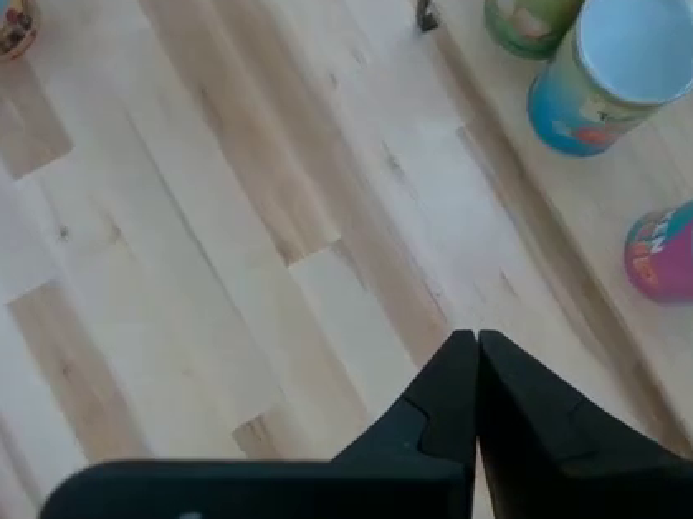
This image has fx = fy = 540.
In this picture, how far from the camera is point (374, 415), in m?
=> Maybe 0.376m.
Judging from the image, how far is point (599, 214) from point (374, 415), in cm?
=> Roughly 20.6cm in a straight line.
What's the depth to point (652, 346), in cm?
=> Close to 32.2cm.
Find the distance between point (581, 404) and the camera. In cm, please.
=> About 6.9cm.
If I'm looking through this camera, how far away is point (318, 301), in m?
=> Point (318, 301) sits about 0.387m away.
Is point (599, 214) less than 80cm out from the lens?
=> Yes
